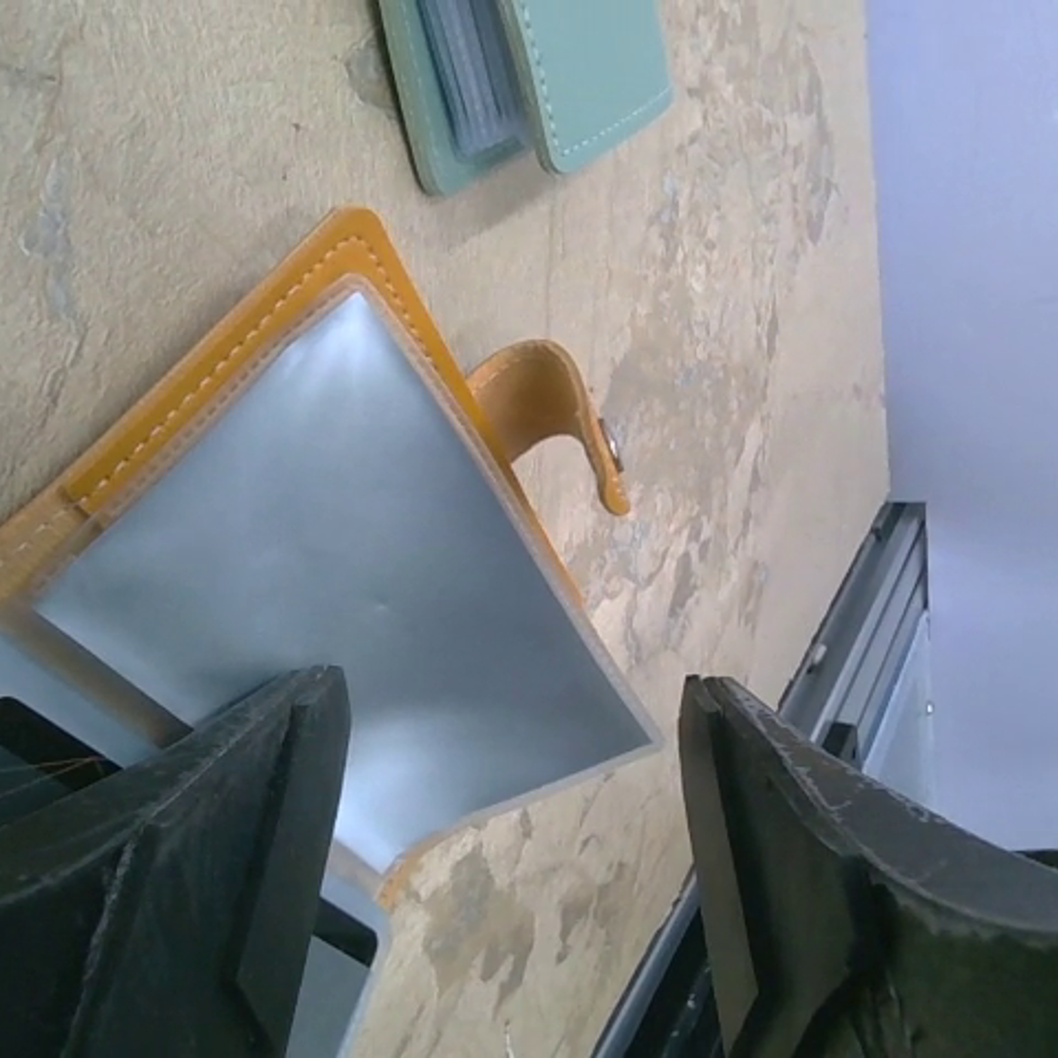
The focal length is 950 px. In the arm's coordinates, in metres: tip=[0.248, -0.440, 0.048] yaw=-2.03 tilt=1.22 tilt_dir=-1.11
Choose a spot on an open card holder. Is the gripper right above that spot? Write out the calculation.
Open card holder: pixel (342, 508)
Where the gripper would land: (413, 679)
Offset right in the image ≈ -0.019 m
Offset up in the image ≈ 0.029 m
Image right, in the arm's axes = (cos(yaw), sin(yaw)) = (cos(-2.03), sin(-2.03)) = (-0.443, -0.896)
Image up, in the arm's axes = (-sin(yaw), cos(yaw)) = (0.896, -0.443)
Move = offset right * image right + offset up * image up = -0.019 * (-0.443, -0.896) + 0.029 * (0.896, -0.443) = (0.034, 0.004) m
Goal = tip + move = (0.248, -0.440) + (0.034, 0.004) = (0.282, -0.436) m
Distance to move = sqrt(0.034^2 + 0.004^2) = 0.034 m
Lined up (within 0.02 m)? 0.034 >= 0.02, so no
